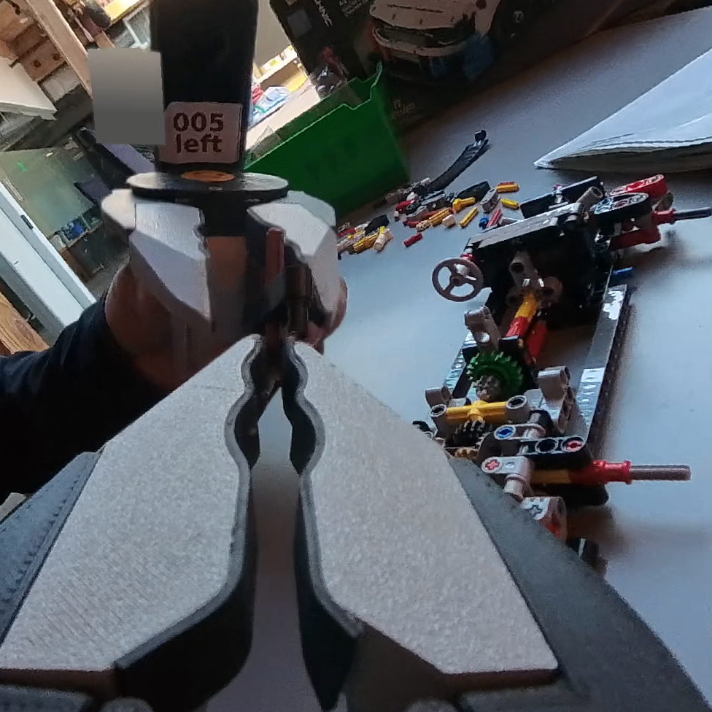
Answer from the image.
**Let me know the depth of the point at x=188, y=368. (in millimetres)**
Roughly 240 millimetres from the viewpoint.

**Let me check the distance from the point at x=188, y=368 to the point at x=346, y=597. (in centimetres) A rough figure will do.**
Approximately 19 centimetres.

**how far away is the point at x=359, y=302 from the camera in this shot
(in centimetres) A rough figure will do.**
I'd estimate 46 centimetres.

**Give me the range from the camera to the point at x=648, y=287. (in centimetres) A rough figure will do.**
30 centimetres.

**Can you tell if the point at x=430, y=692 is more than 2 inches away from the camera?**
Yep.

